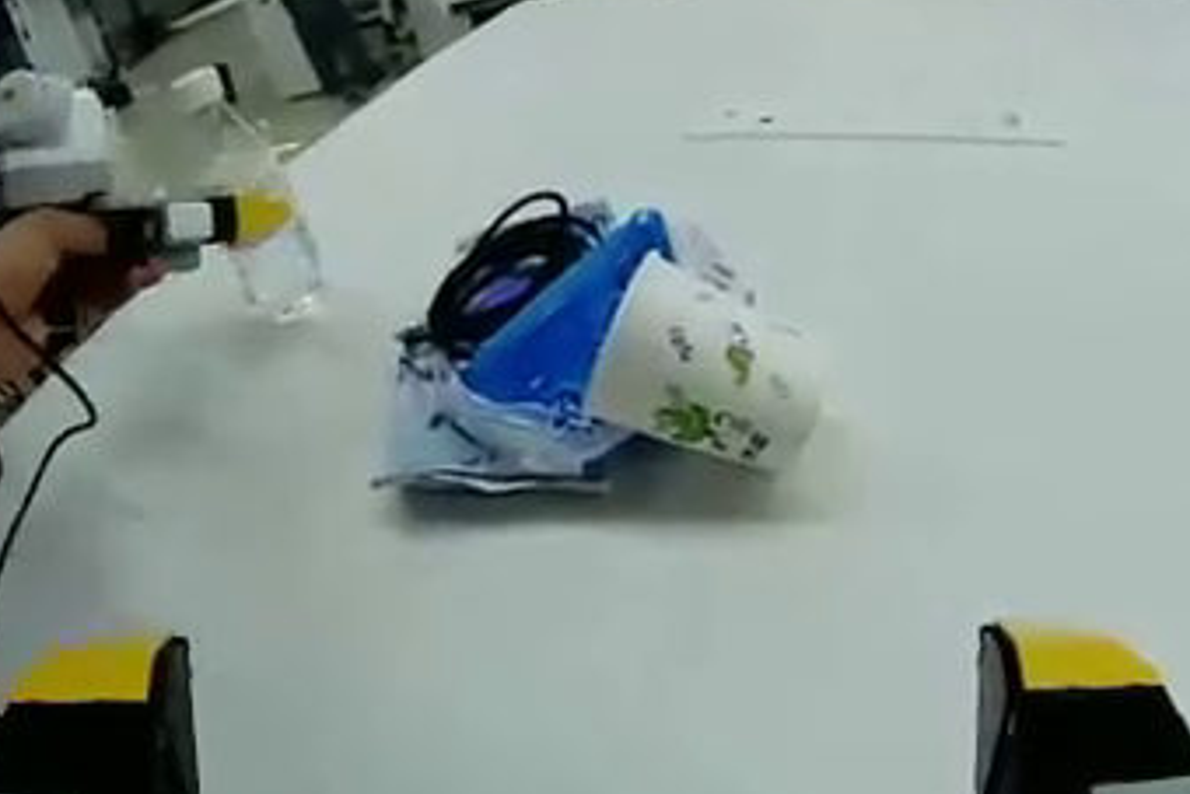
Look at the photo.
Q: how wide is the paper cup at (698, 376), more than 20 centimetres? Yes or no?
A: no
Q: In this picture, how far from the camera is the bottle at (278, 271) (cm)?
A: 45.2 centimetres
